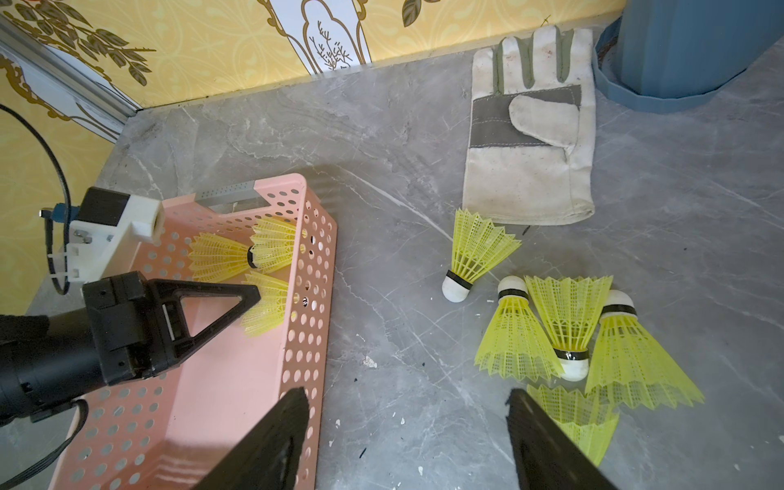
In the camera's frame, what displacement brings the shuttlecock @ <635, 375> to where the glove @ <529, 159> is? Give left/right, up/down and forward/back. In m, please. Left 0.011 metres, up 0.171 metres, forward 0.127 metres
Destination is the shuttlecock. Moving the pink perforated plastic storage box @ <164, 426> there: closer to the camera or farther from the camera? Closer
What horizontal direction, left or right, takes the glove to the pink perforated plastic storage box @ <164, 426> in this picture? Left
Should the glove go down or up in the frame in order to reach the pink perforated plastic storage box @ <164, 426>? Down
